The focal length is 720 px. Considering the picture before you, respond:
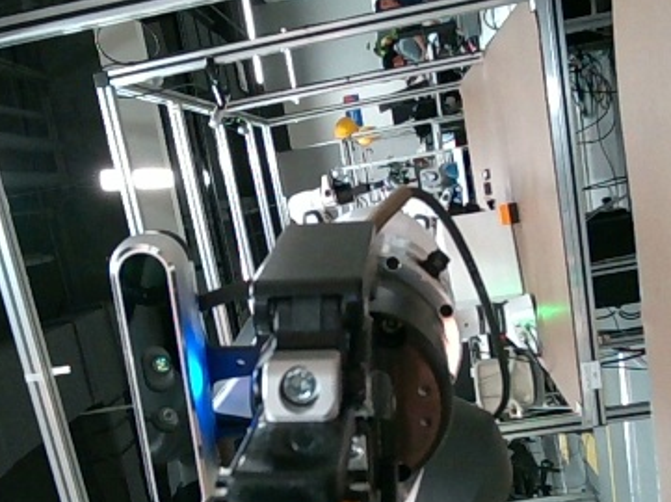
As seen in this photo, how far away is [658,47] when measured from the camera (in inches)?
41.35

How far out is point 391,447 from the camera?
0.850 ft

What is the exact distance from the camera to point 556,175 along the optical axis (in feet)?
6.186

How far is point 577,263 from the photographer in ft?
6.122

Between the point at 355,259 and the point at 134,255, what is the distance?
13.4 cm

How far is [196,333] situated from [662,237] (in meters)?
0.994

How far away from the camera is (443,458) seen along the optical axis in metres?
0.377

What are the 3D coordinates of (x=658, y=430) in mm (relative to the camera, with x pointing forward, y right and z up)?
(1272, 590, -326)

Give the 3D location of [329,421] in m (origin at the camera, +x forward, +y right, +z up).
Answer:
(0.161, -0.001, -0.039)

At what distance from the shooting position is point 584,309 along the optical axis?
1.876m

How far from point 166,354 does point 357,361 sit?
160 mm

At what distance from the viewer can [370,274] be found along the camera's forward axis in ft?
0.668

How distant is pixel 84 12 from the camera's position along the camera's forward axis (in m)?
1.315

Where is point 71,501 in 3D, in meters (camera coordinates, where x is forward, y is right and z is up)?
(1.423, -0.537, -0.507)

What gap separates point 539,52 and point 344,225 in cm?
181.0

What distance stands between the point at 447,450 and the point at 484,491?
3.5 cm

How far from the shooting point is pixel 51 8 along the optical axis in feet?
4.333

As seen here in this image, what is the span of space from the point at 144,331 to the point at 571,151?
1.719 metres
